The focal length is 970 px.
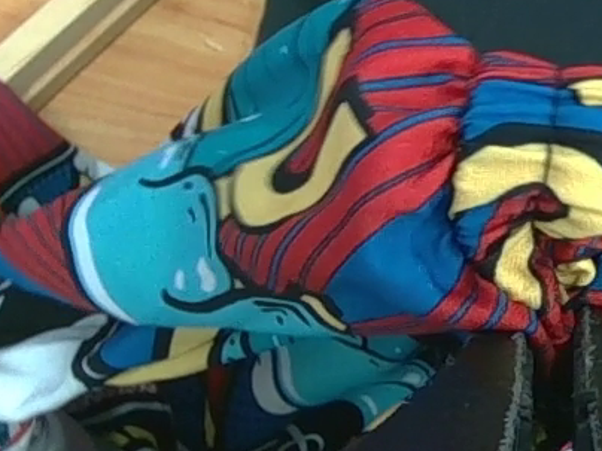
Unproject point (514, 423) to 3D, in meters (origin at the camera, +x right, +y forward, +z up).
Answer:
(0.019, 0.087, -0.018)

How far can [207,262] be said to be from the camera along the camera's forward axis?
0.149m

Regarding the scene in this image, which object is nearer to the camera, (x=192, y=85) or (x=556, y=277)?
(x=556, y=277)

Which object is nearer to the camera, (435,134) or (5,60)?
(435,134)

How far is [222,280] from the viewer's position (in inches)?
5.77

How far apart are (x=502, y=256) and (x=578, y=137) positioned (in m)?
0.017

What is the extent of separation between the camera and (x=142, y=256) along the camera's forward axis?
0.160 metres

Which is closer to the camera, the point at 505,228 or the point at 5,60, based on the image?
the point at 505,228

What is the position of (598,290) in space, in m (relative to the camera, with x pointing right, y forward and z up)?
(0.037, 0.119, -0.009)

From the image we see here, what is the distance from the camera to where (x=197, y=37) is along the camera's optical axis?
17.67 inches

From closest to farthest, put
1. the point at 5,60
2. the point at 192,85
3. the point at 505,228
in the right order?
1. the point at 505,228
2. the point at 5,60
3. the point at 192,85

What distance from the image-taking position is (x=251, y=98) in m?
0.146

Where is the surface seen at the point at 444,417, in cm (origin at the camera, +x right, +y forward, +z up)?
(1.3, 9.0, -1.8)

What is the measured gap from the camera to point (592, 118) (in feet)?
0.370

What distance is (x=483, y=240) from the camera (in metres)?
0.114

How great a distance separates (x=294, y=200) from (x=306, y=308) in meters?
0.014

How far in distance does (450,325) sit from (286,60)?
47 millimetres

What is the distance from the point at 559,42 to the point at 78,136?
0.702 ft

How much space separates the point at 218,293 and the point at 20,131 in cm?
26.1

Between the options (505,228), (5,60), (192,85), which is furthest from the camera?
(192,85)

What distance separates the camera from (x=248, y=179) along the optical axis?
14.2 centimetres

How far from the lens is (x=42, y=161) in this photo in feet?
1.296
